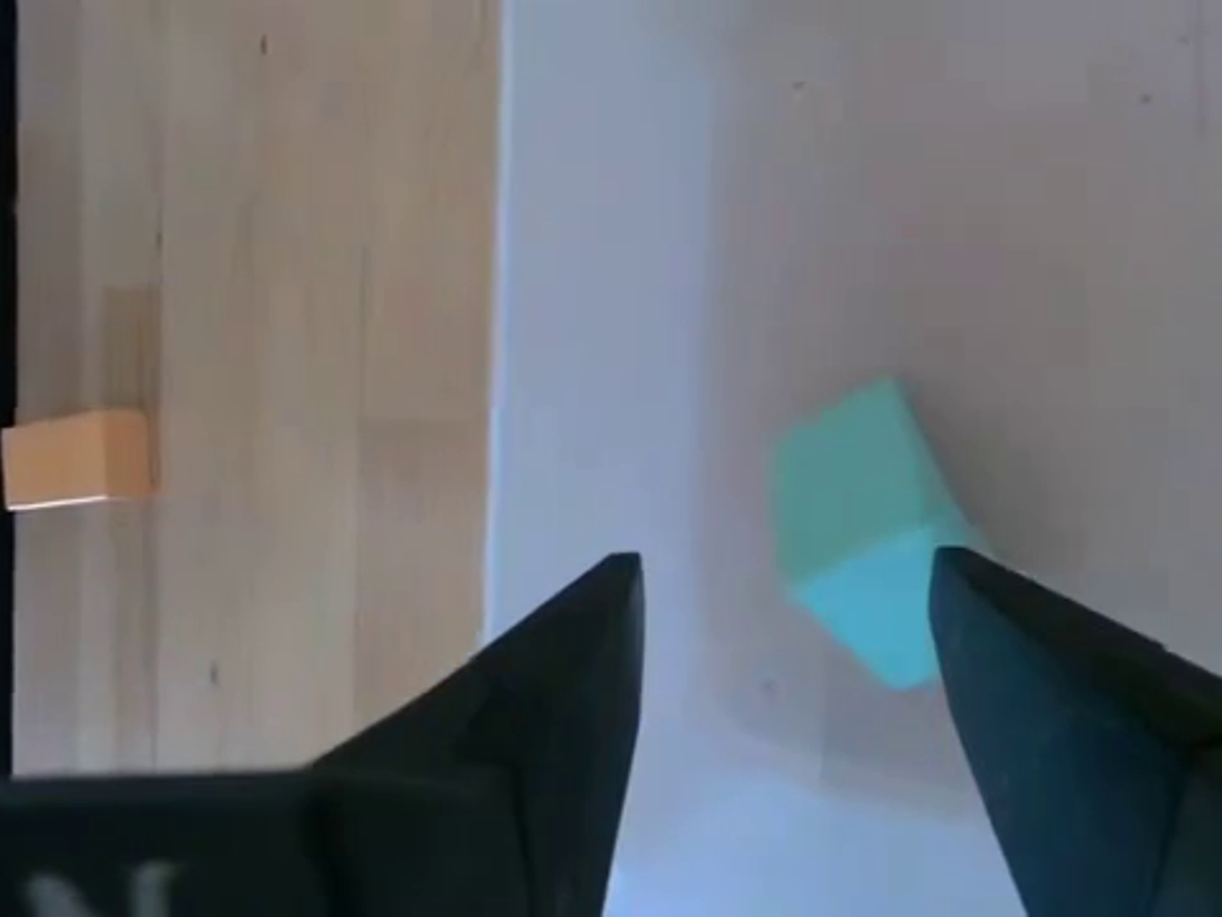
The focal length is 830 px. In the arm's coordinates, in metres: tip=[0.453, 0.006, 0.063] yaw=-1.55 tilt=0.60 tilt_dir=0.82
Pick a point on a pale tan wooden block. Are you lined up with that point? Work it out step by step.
Pale tan wooden block: at (72, 457)
Spot straight below the gripper: (882, 570)
Error right in the picture ≈ -0.289 m
Error up in the picture ≈ 0.026 m
Picture right, in the arm's axes = (cos(yaw), sin(yaw)) = (cos(-1.55), sin(-1.55)) = (0.021, -1.000)
Picture up, in the arm's axes = (-sin(yaw), cos(yaw)) = (1.000, 0.021)
Move = error right × picture right + error up × picture up = -0.289 × (0.021, -1.000) + 0.026 × (1.000, 0.021) = (0.020, 0.290) m
New position = tip + move = (0.453, 0.006) + (0.020, 0.290) = (0.473, 0.296) m
Distance to move = √(0.020² + 0.290²) = 0.291 m
Lined up (within 0.02 m)? 0.291 ≥ 0.02, so no
